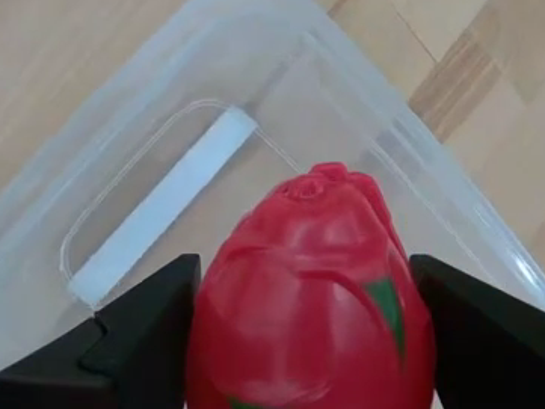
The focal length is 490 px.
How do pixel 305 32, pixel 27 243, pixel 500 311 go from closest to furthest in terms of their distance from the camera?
pixel 500 311 < pixel 27 243 < pixel 305 32

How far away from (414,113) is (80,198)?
12.8cm

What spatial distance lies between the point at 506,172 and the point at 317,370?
6.76 inches

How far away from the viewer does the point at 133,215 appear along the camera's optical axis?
0.162m

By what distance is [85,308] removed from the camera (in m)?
0.161

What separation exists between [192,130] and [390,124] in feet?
0.255

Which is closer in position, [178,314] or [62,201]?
[178,314]

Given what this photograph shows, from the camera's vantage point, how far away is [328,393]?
0.251 feet

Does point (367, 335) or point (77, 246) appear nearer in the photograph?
point (367, 335)

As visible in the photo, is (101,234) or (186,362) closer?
(186,362)

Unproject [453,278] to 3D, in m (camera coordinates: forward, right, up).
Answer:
(0.092, 0.034, -0.014)

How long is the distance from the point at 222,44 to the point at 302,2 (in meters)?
0.034

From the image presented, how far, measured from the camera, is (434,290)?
9.3 cm

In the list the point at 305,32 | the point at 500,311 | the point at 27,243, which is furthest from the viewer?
the point at 305,32

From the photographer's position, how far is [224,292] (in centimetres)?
8.3

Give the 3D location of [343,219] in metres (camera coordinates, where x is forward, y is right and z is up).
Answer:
(0.088, 0.013, -0.003)

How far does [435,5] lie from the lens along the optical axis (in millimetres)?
191

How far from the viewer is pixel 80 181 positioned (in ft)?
0.507

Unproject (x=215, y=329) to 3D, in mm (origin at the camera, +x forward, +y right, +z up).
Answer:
(81, -10, -21)

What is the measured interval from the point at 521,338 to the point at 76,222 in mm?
132

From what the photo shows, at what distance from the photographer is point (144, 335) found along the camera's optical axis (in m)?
0.069

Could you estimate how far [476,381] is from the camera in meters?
0.080

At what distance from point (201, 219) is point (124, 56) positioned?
0.059 metres
